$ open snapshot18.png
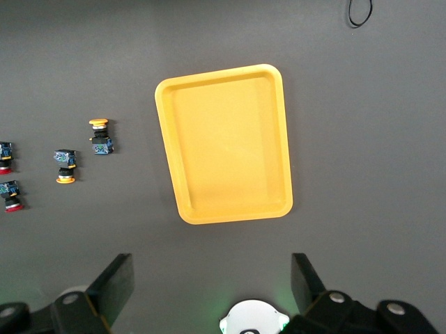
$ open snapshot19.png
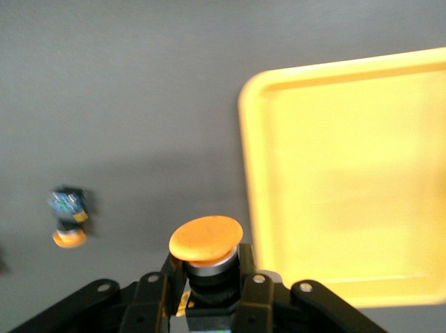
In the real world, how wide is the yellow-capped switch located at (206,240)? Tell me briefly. Measured across, the yellow-capped switch located at (206,240) comes to 0.040 m.
